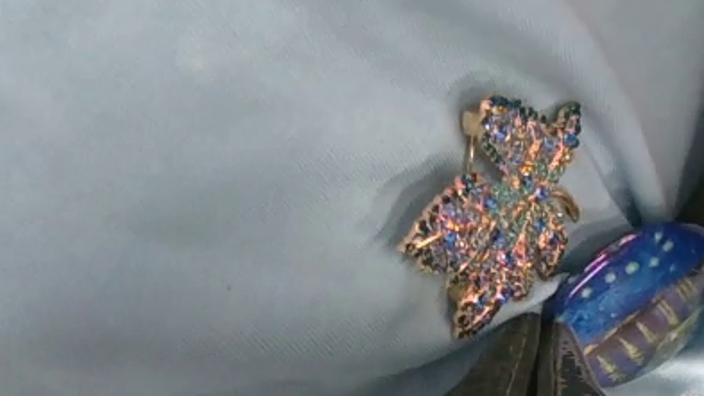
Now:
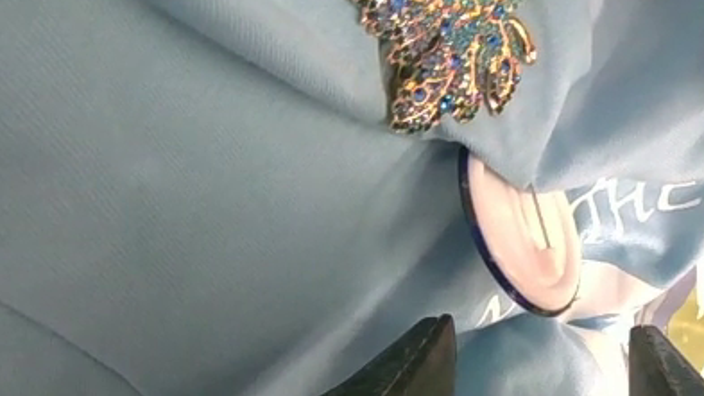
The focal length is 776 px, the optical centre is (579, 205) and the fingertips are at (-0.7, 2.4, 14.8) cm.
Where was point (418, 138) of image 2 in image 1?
[484, 335]
